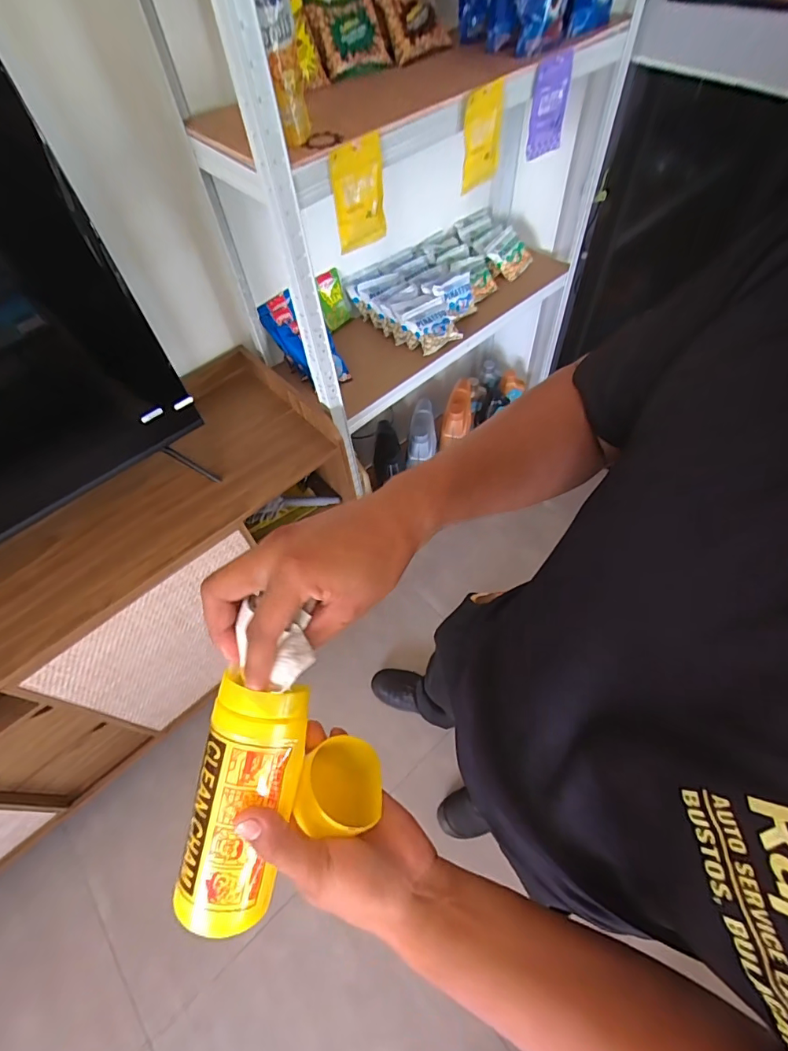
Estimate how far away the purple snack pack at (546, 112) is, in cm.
91.1
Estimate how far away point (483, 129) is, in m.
0.827
